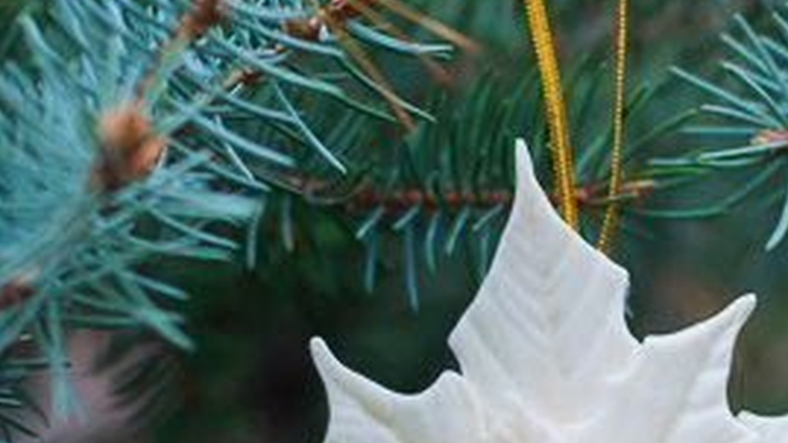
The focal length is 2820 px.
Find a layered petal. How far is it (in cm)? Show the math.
Pixel: (546, 315)
Endpoints: (519, 145), (552, 423)
Apparent span = sqrt((552 - 519)^2 + (423 - 145)^2) = 280 px
Physical span ≈ 3.1 cm
Depth = focal length * physical span / apparent span = 2820 * 3.1 / 280 = 31.2 cm
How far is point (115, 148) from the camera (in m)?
0.270
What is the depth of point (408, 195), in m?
0.355
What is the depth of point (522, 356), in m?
0.315
